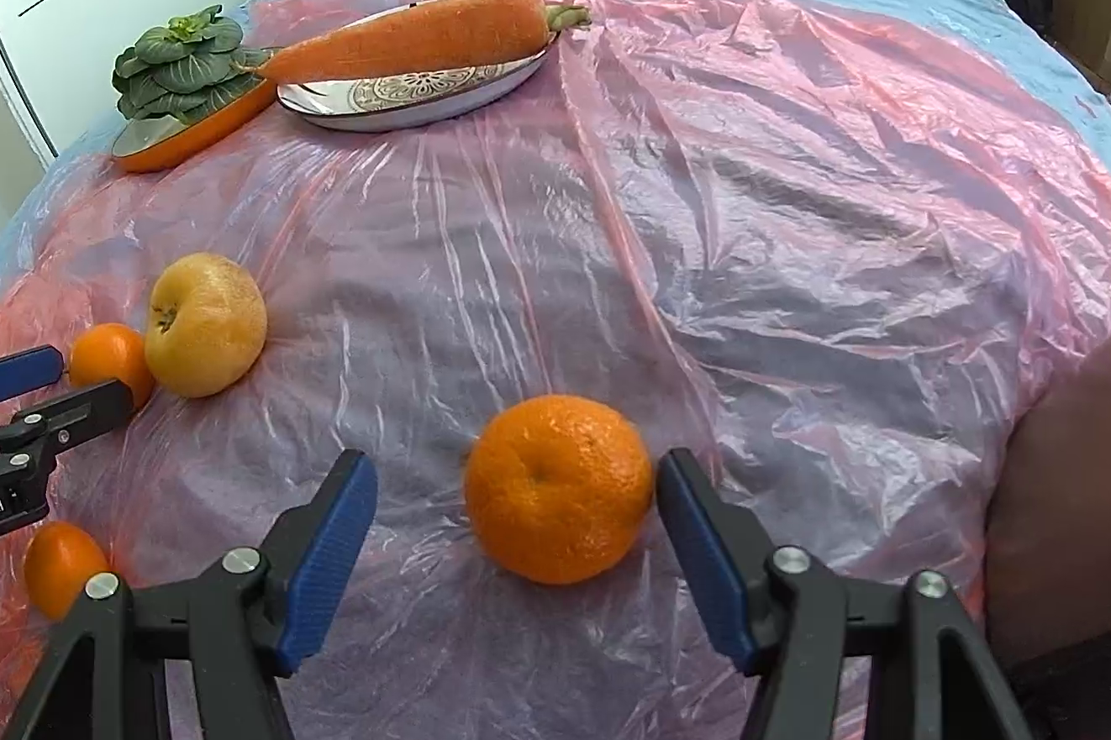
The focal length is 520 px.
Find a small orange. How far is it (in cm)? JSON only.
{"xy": [561, 469], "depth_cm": 10.5}
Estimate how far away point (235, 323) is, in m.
0.158
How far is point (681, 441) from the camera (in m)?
0.127
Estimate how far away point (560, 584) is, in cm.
11.1
